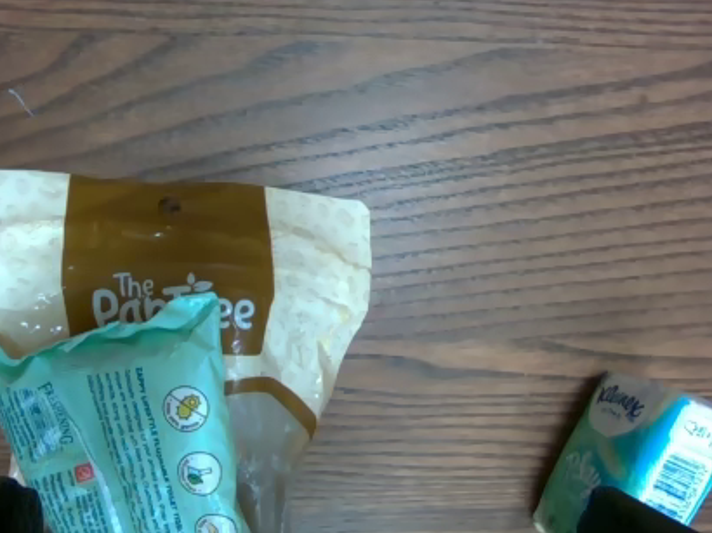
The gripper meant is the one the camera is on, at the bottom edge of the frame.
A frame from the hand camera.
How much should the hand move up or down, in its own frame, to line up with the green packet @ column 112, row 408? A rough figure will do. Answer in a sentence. It's 1 in down.
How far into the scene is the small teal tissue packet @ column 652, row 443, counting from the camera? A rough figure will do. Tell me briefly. Around 8 in.
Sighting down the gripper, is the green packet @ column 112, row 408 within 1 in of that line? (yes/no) No
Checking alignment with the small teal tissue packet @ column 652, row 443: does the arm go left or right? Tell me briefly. Should be right.
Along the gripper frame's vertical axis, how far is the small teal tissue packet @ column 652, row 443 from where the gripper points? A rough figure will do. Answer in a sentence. Move the gripper 2 in down.
